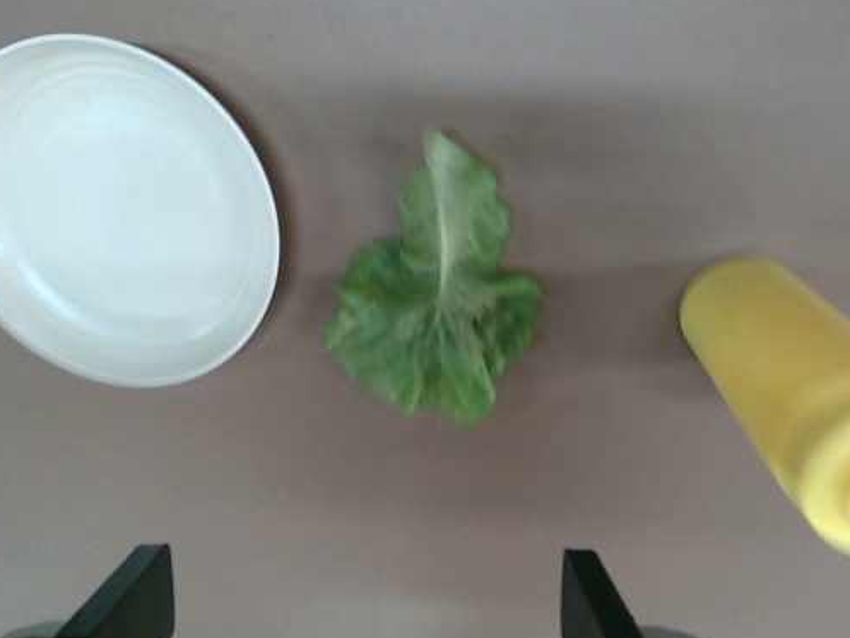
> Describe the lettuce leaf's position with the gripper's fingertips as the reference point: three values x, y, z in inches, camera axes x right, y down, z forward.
(0.8, -3.1, 8.2)
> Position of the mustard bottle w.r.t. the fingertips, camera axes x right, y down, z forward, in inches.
(6.1, -1.2, 3.0)
